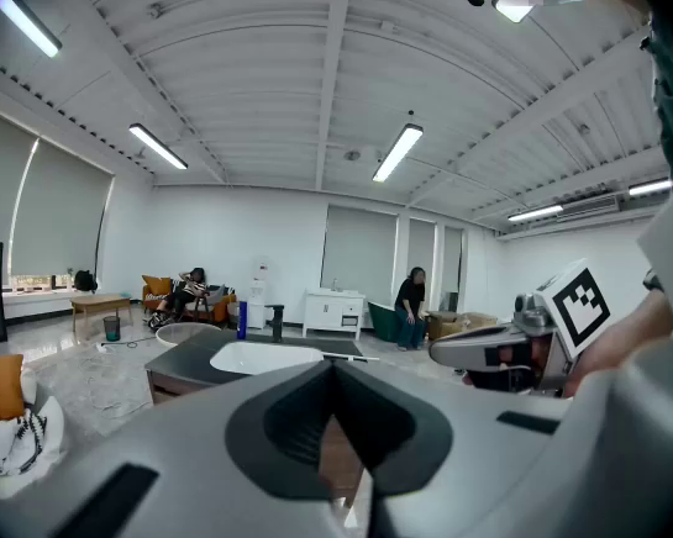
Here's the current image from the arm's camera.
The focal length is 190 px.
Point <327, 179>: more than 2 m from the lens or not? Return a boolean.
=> True
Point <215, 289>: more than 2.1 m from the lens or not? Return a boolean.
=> True
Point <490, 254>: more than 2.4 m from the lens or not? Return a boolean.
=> True
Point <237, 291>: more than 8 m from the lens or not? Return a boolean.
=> False
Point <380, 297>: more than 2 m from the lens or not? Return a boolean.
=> True
